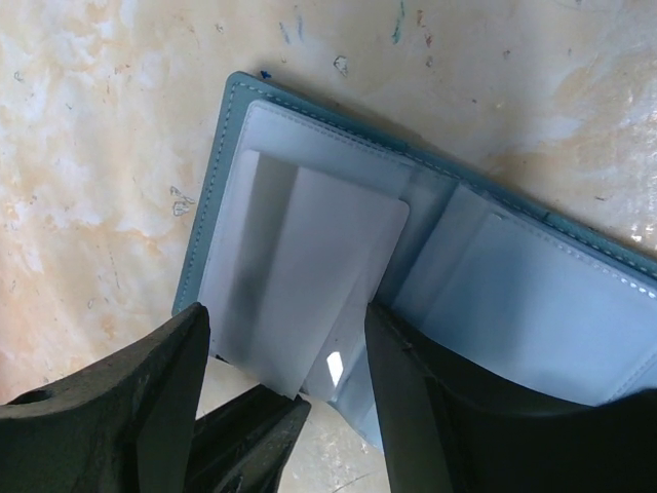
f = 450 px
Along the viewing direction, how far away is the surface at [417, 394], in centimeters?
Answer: 9cm
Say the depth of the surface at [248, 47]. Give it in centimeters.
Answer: 14cm
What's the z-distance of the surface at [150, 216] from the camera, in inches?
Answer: 7in
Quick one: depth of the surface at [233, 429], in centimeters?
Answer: 15cm
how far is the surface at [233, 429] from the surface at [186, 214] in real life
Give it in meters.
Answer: 0.08m
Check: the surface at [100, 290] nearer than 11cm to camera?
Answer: No
